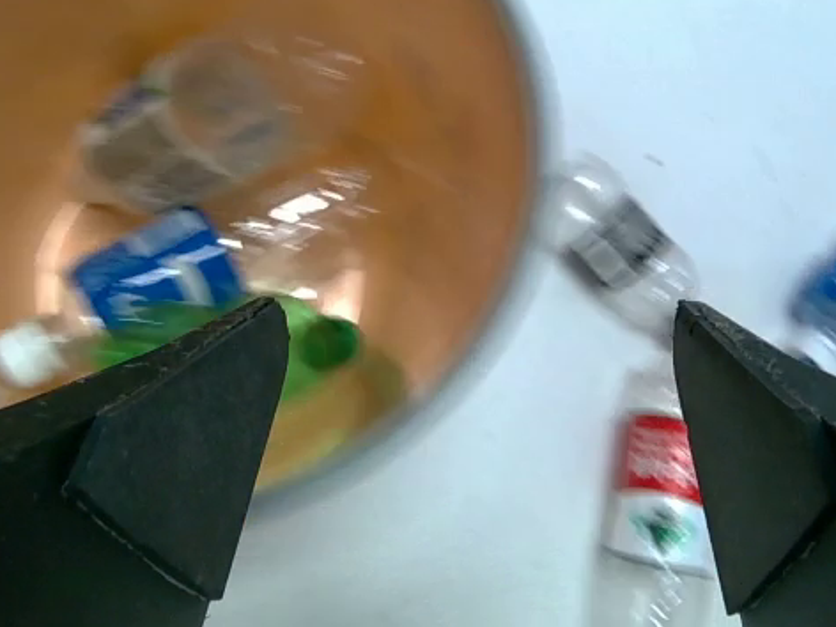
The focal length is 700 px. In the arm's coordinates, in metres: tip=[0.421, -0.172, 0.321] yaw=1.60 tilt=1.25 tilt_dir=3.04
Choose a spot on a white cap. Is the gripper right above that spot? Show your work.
White cap: pixel (25, 358)
Going straight down, the gripper lands at: (315, 422)
Error right in the image ≈ -0.145 m
Error up in the image ≈ 0.019 m
Image right, in the arm's axes = (cos(yaw), sin(yaw)) = (cos(1.60), sin(1.60)) = (-0.029, 1.000)
Image up, in the arm's axes = (-sin(yaw), cos(yaw)) = (-1.000, -0.029)
Move = error right × image right + error up × image up = -0.145 × (-0.029, 1.000) + 0.019 × (-1.000, -0.029) = (-0.015, -0.146) m
Target = tip + move = (0.421, -0.172) + (-0.015, -0.146) = (0.406, -0.318) m
Length of the move = √((-0.015)² + (-0.146)²) = 0.147 m
Lined up (within 0.02 m)? 0.147 ≥ 0.02, so no
